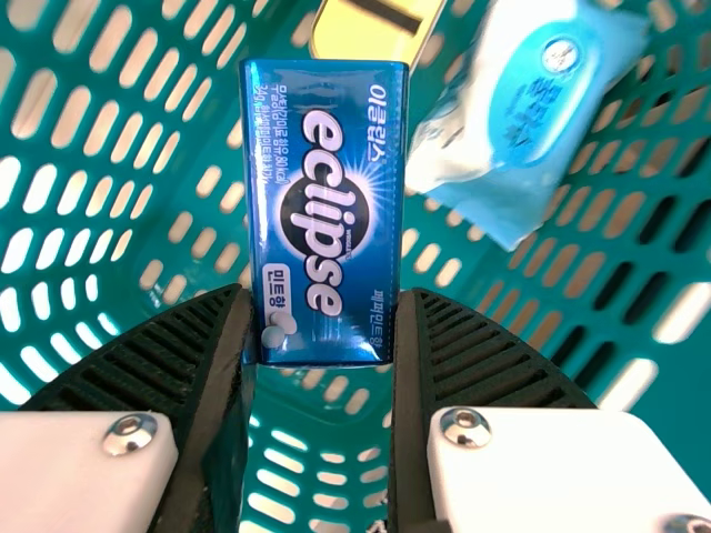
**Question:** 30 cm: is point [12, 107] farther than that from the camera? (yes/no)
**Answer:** no

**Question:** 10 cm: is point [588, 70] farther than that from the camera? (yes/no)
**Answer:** yes

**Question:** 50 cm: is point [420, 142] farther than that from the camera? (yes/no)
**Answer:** no

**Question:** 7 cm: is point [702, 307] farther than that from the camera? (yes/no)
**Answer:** yes

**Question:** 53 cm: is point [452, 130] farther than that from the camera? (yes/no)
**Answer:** no

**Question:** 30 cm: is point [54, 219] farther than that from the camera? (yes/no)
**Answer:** no

